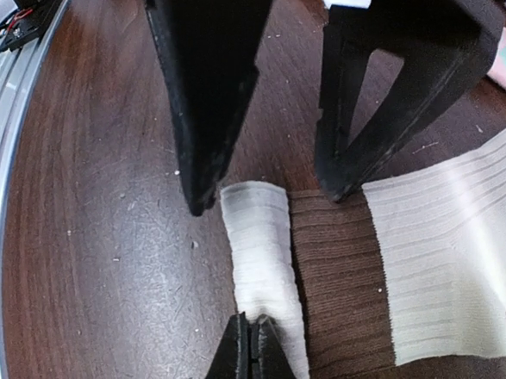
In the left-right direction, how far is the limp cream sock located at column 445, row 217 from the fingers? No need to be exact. 9 cm right.
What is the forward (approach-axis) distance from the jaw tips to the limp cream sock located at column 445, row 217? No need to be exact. 3 cm.
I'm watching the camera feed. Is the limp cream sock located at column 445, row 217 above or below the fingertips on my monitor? Above.
